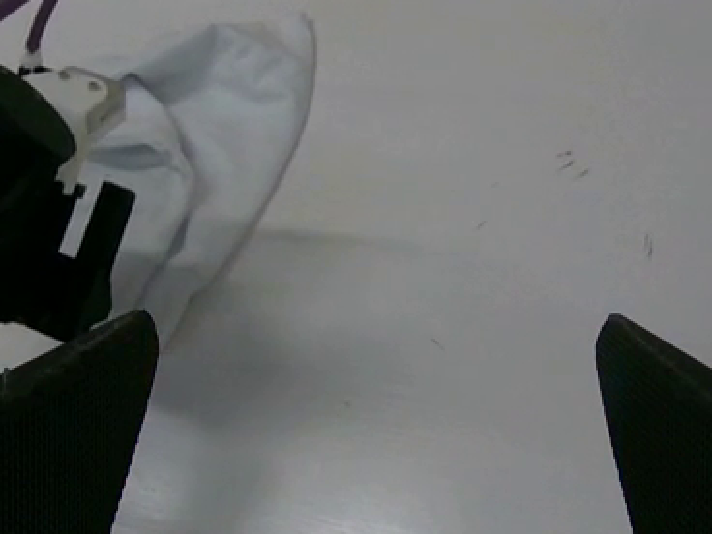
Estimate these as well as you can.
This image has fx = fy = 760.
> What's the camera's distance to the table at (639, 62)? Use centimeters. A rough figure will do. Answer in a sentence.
Relative to the camera, the table at (639, 62) sits at a depth of 59cm.
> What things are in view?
White cloth, pale surface, dark device with a cable, two gripper fingers
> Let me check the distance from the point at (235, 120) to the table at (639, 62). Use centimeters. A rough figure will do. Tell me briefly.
The point at (235, 120) and the table at (639, 62) are 34cm apart.
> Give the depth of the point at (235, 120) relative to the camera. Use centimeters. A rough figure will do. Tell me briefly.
Measured from the camera, the point at (235, 120) is 65cm away.
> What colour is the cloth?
White, slightly bluish
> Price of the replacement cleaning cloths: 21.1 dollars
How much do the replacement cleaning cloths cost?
The replacement cleaning cloths cost 21.1 dollars.
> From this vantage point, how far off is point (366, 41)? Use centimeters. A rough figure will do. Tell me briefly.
The camera sees point (366, 41) at a depth of 67cm.
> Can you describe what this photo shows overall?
The photo looks down on a pale, smooth surface with a few dark scuff marks. A crumpled piece of fabric lies at the upper left, partly hidden by a dark device with a cable. Two dark gripper fingers reach in from the lower left and lower right.
